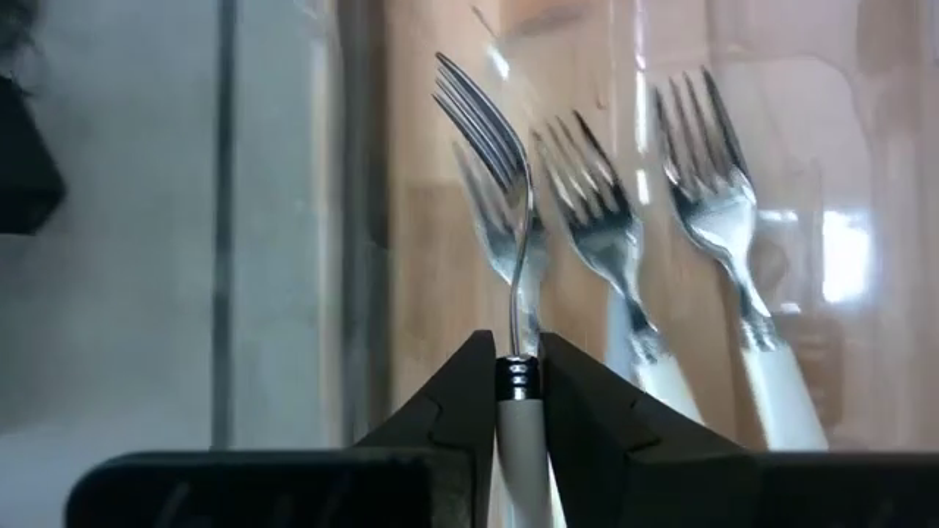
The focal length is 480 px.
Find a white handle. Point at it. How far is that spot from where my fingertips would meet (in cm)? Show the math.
Where the fingertips would meet: pixel (517, 351), depth ≈ 11.0 cm
White handle: pixel (794, 431), depth ≈ 14.0 cm
Forward = object depth − fingertip depth = 14.0 − 11.0 = 3.0 cm
Right of the fingertips ≈ 8.5 cm
Down from the fingertips ≈ 3.0 cm
Distance = √(forward² + right² + down²) = √(3.0² + 8.5² + 3.0²) = 9.5 cm
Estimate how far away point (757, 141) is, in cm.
15.3
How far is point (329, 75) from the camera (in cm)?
20.0
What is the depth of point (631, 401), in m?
0.071
